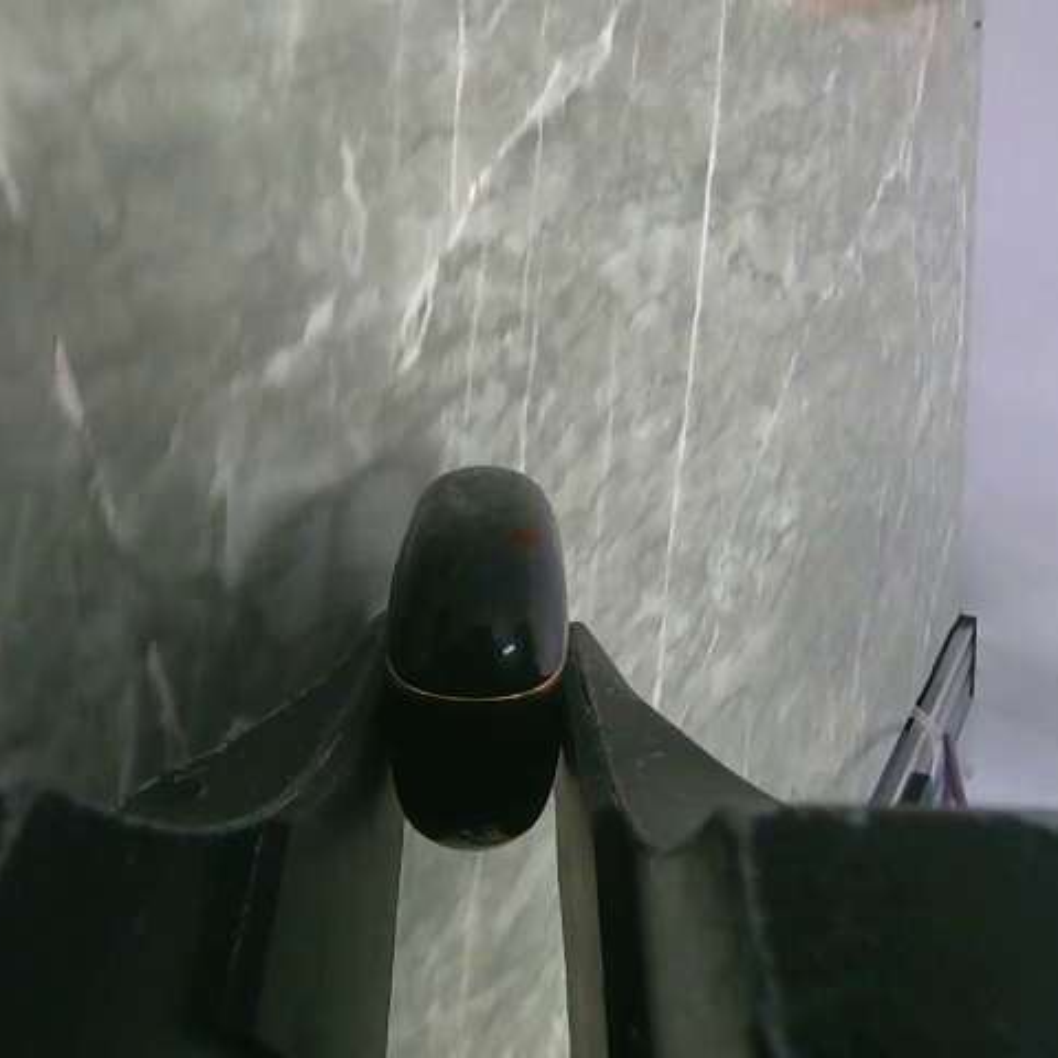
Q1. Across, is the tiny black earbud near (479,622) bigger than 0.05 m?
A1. Nope

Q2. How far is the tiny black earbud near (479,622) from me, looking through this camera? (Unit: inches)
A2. ~4.2 in

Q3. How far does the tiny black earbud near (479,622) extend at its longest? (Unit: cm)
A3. ~5.2 cm

